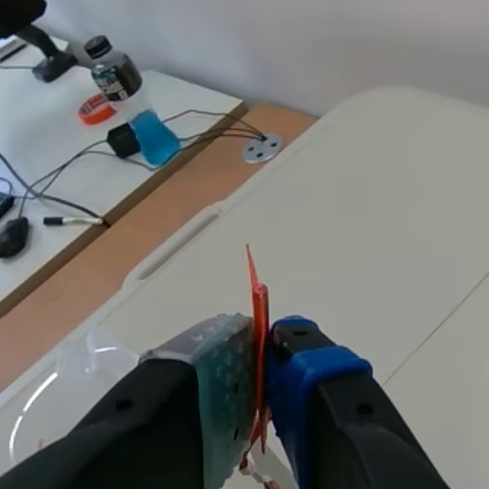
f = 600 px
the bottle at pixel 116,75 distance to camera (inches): 37.2
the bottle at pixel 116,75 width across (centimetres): 6.3
